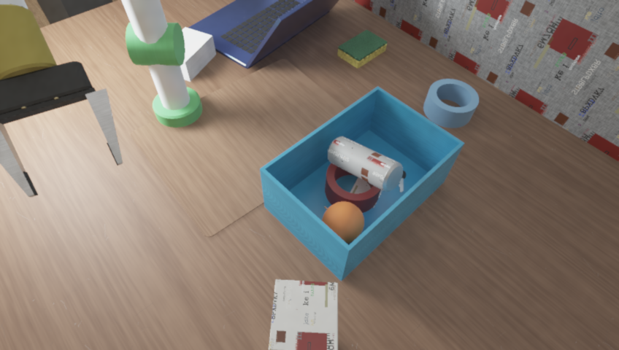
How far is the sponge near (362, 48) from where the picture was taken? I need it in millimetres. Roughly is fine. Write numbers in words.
Nine hundred eighty-nine millimetres

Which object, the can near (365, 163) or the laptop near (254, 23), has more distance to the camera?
The laptop

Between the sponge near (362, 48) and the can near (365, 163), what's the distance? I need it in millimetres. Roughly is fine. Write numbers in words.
Four hundred fifty millimetres

